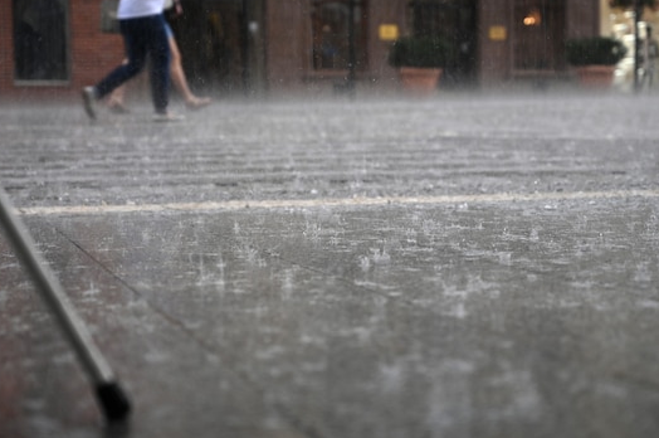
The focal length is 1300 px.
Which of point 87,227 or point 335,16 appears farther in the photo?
point 335,16

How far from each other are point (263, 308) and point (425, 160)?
452cm

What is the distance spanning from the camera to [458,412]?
1569 millimetres

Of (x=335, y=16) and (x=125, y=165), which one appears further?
(x=335, y=16)

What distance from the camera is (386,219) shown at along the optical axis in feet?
12.9

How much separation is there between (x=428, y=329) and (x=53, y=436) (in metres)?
0.76

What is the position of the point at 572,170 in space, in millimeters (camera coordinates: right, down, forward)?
(1123, -223, 5958)

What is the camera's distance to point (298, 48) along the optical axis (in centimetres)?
2766

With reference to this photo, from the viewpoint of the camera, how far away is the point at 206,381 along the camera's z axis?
5.76 ft

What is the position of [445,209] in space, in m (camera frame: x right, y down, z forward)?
(0.38, -0.03, 4.20)

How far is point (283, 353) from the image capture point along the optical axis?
1.93 metres

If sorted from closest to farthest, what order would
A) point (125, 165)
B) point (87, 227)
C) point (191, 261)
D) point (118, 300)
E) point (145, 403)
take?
1. point (145, 403)
2. point (118, 300)
3. point (191, 261)
4. point (87, 227)
5. point (125, 165)

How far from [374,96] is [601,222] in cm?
2151

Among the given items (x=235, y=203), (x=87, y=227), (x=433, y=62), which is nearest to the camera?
(x=87, y=227)

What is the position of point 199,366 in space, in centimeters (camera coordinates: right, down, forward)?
(-19, 21, 185)

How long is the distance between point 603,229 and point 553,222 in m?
0.26

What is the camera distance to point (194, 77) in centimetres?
2778

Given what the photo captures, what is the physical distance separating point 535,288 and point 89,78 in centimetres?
2275

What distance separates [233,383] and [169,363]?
0.57ft

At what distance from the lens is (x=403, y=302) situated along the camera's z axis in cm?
236

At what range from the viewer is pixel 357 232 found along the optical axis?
3.57 metres

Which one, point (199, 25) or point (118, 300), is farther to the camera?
point (199, 25)

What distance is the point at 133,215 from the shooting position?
162 inches
